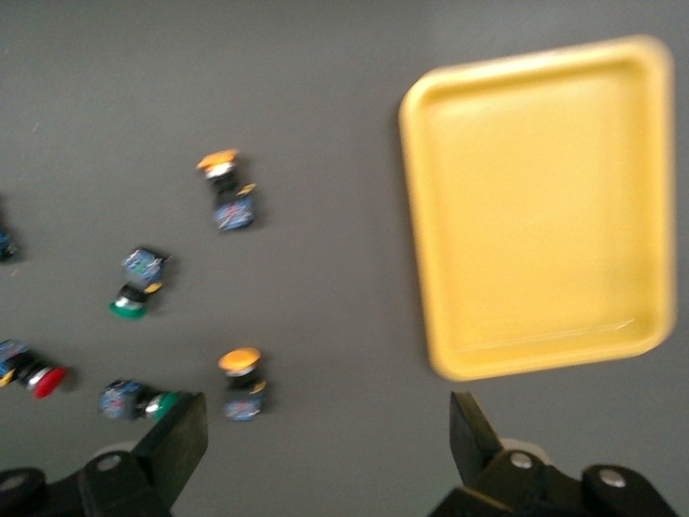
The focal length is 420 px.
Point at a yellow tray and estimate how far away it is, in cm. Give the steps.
Pixel: (539, 153)
Opposite edges: (531, 55), (570, 364)
Size in the image = √((570 − 531)² + (364 − 55)²) = 311 px
True size ≈ 33.7 cm
Depth = focal length × true size / size in the image = 420 × 33.7 / 311 = 45.5 cm
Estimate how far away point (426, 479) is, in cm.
53.9
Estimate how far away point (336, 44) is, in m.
0.438
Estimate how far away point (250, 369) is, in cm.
48.9
